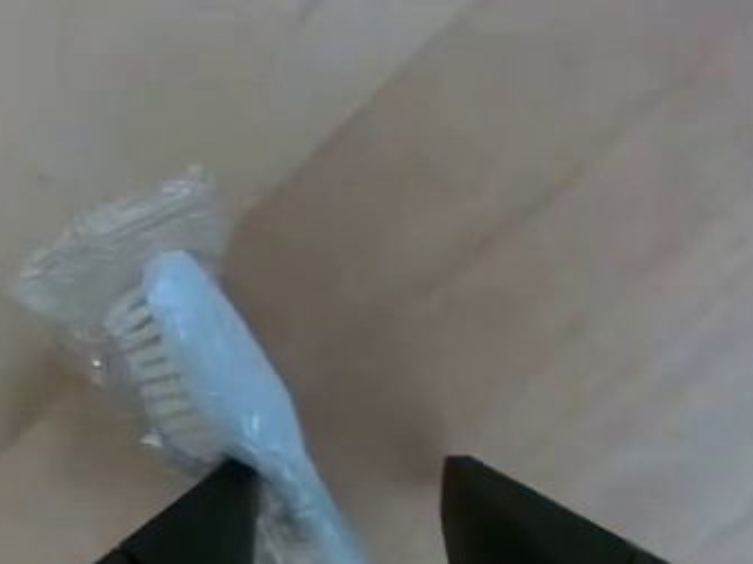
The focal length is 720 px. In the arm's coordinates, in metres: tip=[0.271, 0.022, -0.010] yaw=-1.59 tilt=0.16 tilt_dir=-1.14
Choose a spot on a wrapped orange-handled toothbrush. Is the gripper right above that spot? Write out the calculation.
Wrapped orange-handled toothbrush: pixel (223, 382)
Spot straight below the gripper: (341, 480)
Offset right in the picture: about -0.017 m
Offset up in the picture: about 0.019 m
Picture right, in the arm's axes = (cos(yaw), sin(yaw)) = (cos(-1.59), sin(-1.59)) = (-0.019, -1.000)
Picture up, in the arm's axes = (-sin(yaw), cos(yaw)) = (1.000, -0.019)
Move = offset right * picture right + offset up * picture up = -0.017 * (-0.019, -1.000) + 0.019 * (1.000, -0.019) = (0.019, 0.017) m
Goal = tip + move = (0.271, 0.022) + (0.019, 0.017) = (0.290, 0.039) m
Length of the move = sqrt(0.019^2 + 0.017^2) = 0.025 m
Lined up (within 0.02 m)? 0.025 >= 0.02, so no
